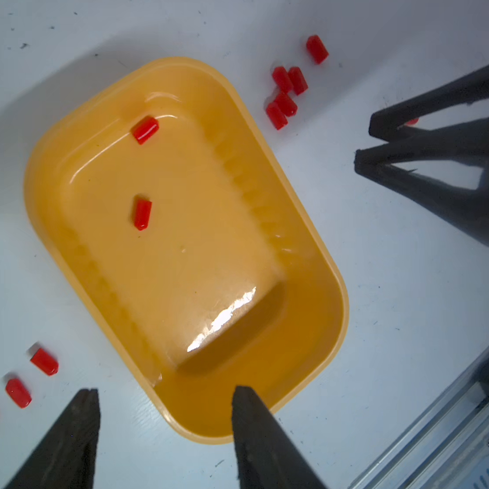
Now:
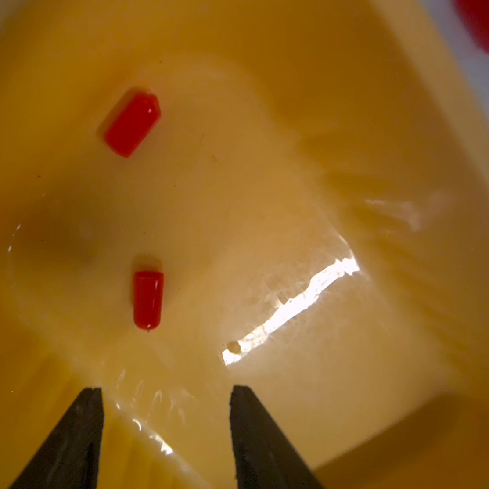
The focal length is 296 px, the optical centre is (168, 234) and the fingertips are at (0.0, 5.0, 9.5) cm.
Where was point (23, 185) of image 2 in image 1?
[90, 148]
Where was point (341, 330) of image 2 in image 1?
[232, 239]
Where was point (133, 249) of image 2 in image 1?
[136, 190]
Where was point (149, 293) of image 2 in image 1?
[144, 211]
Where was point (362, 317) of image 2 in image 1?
[240, 231]
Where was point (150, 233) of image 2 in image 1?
[146, 183]
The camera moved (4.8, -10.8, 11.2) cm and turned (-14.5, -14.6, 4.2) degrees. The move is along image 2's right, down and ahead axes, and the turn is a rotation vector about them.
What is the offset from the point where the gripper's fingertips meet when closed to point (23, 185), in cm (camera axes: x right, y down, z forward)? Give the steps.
Same point in image 1: (90, 148)
Lens distortion: small
With the camera's turn undone = (90, 148) rotated by (14.5, 14.6, -4.2) degrees = (154, 67)
Shift in x = 154 - 23 = 131 px
Pixels from centre = 154 - 168 = -14 px
Depth = (focal length · move right - pixels from centre · move ahead) / shift = (296 · 4.8 - (-14) · 11.2) / 131 = (1420.8 - (-156.8)) / 131 = 1577.6 / 131 = 12.0 cm
Right of the camera = (x - centre x) · depth / focal length = (23 - 168) · 12.0 / 296 = -5.9 cm
Down from the camera = (y - centre y) · depth / focal length = (185 - 234) · 12.0 / 296 = -2.0 cm
From the fingertips = (right, down, depth) - fingertips = (-5.9, -2.0, 12.0) - (0.0, 5.0, 9.5) = (-5.9, -7.0, 2.5) cm
Between the fingers? no
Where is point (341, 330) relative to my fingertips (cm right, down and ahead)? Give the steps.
Same point in image 1: (232, 239)
Lens distortion: small
With the camera's turn undone = (232, 239) rotated by (14.5, 14.6, -4.2) degrees = (319, 151)
Shift in y = 151 - 330 = -179 px
Pixels from centre = 151 - 234 = -83 px
Depth = (focal length · move down - pixels from centre · move ahead) / shift = (296 · (-10.8) - (-83) · 11.2) / (-179) = (-3196.8 - (-929.6)) / (-179) = -2267.2 / (-179) = 12.7 cm
Right of the camera ≈ 7.5 cm
Down from the camera ≈ 3.9 cm
From the fingertips = (right, down, depth) - fingertips = (7.5, 3.9, 12.7) - (0.0, 5.0, 9.5) = (7.5, -1.1, 3.2) cm
Between the fingers? no
